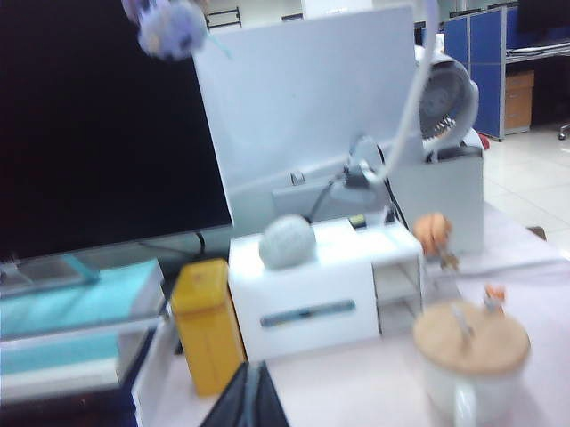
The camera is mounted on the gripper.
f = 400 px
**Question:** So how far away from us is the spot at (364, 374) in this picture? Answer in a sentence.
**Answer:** In camera coordinates, the spot at (364, 374) has a depth of 47.7 centimeters.

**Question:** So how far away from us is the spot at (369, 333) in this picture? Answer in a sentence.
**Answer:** In camera coordinates, the spot at (369, 333) has a depth of 52.3 centimeters.

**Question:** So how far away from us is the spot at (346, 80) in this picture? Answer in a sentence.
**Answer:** In camera coordinates, the spot at (346, 80) has a depth of 70.3 centimeters.

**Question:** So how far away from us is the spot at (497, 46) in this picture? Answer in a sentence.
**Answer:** In camera coordinates, the spot at (497, 46) has a depth of 403.0 centimeters.

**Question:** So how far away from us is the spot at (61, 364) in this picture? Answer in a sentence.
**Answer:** In camera coordinates, the spot at (61, 364) has a depth of 45.9 centimeters.

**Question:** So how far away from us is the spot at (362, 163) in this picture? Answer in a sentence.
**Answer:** In camera coordinates, the spot at (362, 163) has a depth of 59.5 centimeters.

